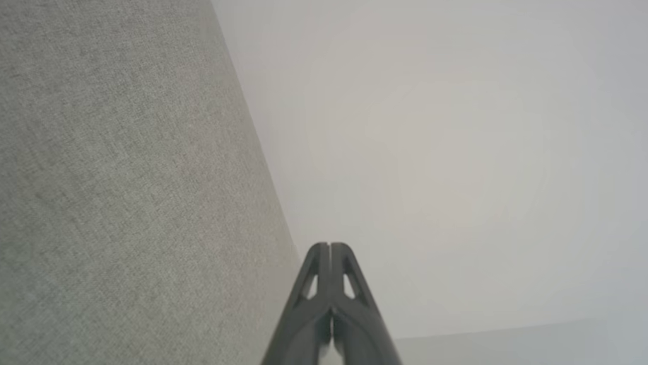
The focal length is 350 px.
**Quick check: how far is pixel (645, 146) from pixel (68, 118)? In cm, please.**
67.6cm

**Given 7cm, is pixel (68, 118) nearer the camera than that?**
no

**Distance, pixel (70, 230) to pixel (545, 9)? In cm, please.**
53.8cm

**Pixel (287, 186) nearer to the lens than pixel (409, 136)?**
no

**hey which is further back, pixel (70, 230) or pixel (545, 9)**
pixel (545, 9)

